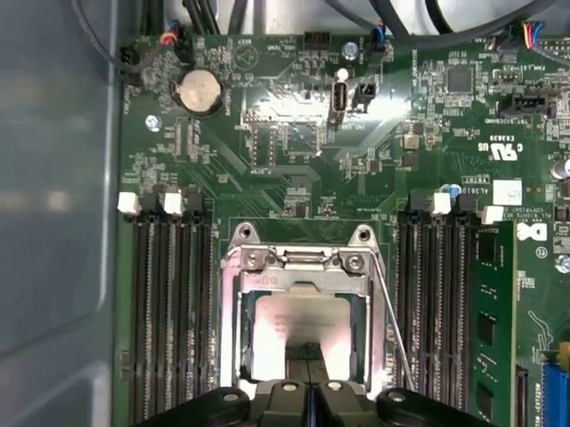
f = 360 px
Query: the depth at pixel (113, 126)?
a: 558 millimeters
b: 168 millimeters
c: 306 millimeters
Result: b
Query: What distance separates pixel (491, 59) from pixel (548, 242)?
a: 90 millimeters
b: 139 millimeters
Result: a
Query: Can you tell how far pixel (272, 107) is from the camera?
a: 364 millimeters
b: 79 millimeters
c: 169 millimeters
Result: c
